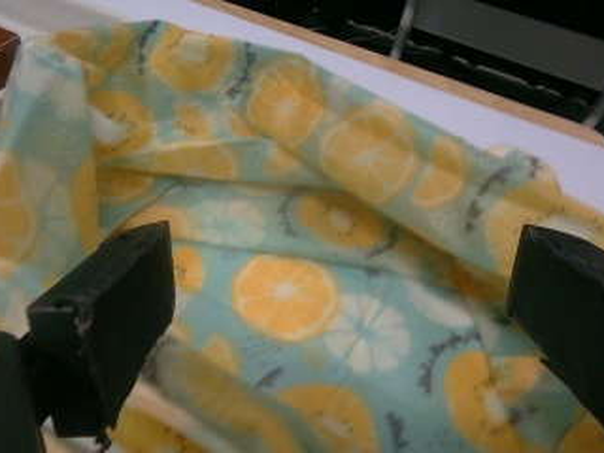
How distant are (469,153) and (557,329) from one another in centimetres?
10.9

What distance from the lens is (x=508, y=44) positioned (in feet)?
5.133

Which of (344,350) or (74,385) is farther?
(344,350)

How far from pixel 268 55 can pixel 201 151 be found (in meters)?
0.063

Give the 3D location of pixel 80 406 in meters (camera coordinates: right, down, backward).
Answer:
(-0.035, 0.029, -0.064)

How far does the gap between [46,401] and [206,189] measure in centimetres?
17.7

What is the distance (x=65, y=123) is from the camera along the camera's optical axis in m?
0.151

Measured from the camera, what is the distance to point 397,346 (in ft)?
0.628

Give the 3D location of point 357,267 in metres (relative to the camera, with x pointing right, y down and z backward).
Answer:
(0.029, 0.021, -0.218)

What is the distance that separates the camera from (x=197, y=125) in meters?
0.237

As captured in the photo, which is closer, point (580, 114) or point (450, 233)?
point (450, 233)

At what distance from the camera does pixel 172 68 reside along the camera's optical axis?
0.734 ft

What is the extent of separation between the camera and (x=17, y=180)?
127mm

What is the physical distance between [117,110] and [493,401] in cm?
23.7

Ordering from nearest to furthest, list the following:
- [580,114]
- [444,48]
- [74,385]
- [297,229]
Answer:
[74,385] → [297,229] → [580,114] → [444,48]

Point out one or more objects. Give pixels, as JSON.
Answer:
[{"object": "crumpled orange-slice patterned cloth", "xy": [325, 189]}]

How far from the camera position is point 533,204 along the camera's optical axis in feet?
0.525

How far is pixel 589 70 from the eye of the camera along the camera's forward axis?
146.0cm
